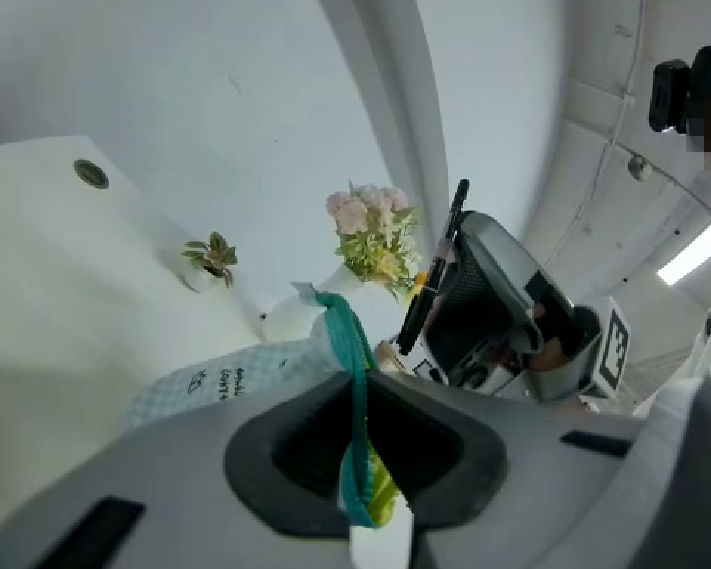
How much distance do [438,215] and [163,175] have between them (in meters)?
1.05

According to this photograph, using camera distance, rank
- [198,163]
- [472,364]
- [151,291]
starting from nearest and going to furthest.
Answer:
[472,364]
[151,291]
[198,163]

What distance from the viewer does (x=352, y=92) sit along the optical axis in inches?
18.96

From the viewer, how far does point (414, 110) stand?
57.4cm

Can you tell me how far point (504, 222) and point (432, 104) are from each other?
1.43 m

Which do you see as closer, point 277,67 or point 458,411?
point 458,411

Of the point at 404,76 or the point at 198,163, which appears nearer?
the point at 198,163

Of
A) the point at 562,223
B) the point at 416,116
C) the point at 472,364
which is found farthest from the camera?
the point at 562,223

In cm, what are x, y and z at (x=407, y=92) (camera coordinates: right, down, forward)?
(15.9, -58.6, 52.9)

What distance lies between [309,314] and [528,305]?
320 millimetres

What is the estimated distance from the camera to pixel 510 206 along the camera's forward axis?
55.32 inches

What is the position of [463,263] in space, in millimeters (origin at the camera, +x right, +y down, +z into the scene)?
(76, -14, 147)

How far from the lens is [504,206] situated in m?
1.33

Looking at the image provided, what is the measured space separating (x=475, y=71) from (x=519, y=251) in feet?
2.48

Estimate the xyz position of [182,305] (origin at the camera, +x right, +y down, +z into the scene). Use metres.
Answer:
(-0.231, 0.031, 0.256)

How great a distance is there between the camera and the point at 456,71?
0.43 metres

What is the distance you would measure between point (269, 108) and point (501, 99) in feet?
2.80

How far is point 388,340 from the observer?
2.12 m

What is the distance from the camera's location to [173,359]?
19.1 cm

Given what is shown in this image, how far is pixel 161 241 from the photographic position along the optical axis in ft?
0.95

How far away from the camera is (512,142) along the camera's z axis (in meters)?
0.85

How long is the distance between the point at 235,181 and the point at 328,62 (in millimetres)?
385

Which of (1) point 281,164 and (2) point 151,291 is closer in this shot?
(2) point 151,291
